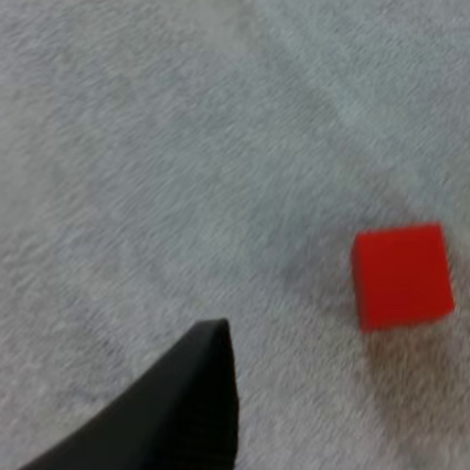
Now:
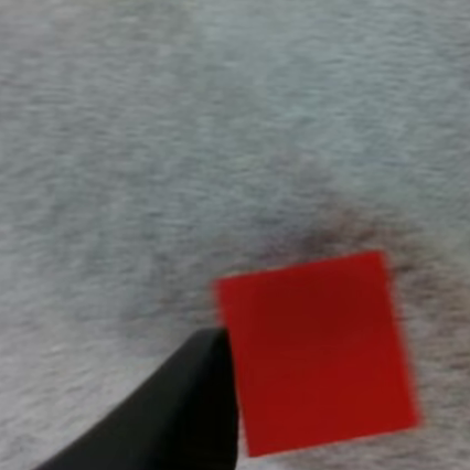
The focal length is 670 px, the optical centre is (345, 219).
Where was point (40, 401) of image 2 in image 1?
[241, 311]
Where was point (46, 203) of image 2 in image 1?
[251, 204]
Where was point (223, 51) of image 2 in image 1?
[349, 131]
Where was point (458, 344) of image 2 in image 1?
out of view
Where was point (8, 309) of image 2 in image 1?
[227, 259]
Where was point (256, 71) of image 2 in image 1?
[365, 142]
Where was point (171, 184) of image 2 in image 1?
[318, 198]
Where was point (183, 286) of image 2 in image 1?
[322, 253]
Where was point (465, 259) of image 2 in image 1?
out of view
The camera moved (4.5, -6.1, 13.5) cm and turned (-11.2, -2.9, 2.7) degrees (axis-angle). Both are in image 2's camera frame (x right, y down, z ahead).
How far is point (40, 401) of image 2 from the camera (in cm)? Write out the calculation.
Same point in image 1: (241, 311)
Lens distortion: small
Corrected for the turn = (241, 311) rotated by (11.2, 2.9, -2.7) degrees = (278, 183)
Disparity in x = 278 - 40 = 238 px
Pixels from centre = 278 - 345 = -67 px
Depth = (focal length × move right - pixels from centre × move ahead) / disparity = (670 × 4.5 - (-67) × 13.5) / 238 = (3015 - (-904.5)) / 238 = 3919.5 / 238 = 16.5 cm
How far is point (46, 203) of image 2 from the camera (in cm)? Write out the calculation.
Same point in image 1: (251, 204)
Lens distortion: small
Corrected for the turn = (251, 204) rotated by (11.2, 2.9, -2.7) degrees = (280, 75)
Disparity in x = 280 - 46 = 234 px
Pixels from centre = 280 - 345 = -65 px
Depth = (focal length × move right - pixels from centre × move ahead) / disparity = (670 × 4.5 - (-65) × 13.5) / 234 = (3015 - (-877.5)) / 234 = 3892.5 / 234 = 16.6 cm
